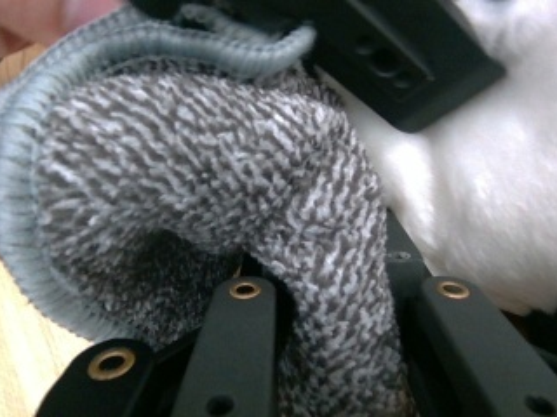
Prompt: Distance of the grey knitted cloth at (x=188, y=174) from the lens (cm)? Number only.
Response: 6.8

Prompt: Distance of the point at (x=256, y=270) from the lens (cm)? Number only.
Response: 8.6

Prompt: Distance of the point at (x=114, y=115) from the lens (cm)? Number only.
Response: 6.6

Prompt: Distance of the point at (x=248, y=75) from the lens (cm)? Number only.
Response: 7.3

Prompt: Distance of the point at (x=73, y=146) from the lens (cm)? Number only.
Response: 6.4

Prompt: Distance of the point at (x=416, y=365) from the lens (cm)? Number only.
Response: 7.3

